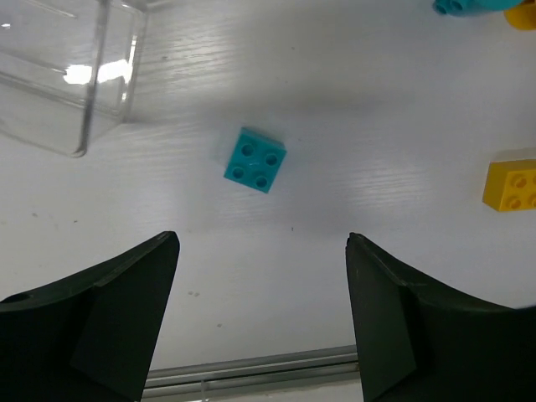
Prompt: Would the yellow lego @ column 511, row 183 be cut away before the middle if you cropped the photo bit by bit from its right side?
Response: Yes.

Prompt: Which would a vertical shutter slit moving right-to-left across the frame expose last, the small teal brick @ column 257, row 157 or the yellow lego @ column 511, row 183?
Response: The small teal brick.

